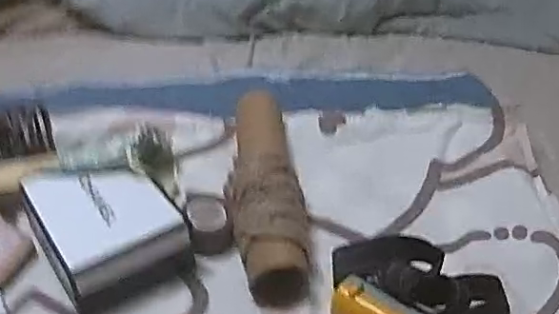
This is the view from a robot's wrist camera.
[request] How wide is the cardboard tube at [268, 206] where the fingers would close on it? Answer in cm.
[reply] 5.3 centimeters
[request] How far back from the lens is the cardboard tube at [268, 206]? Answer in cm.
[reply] 41.1 centimeters
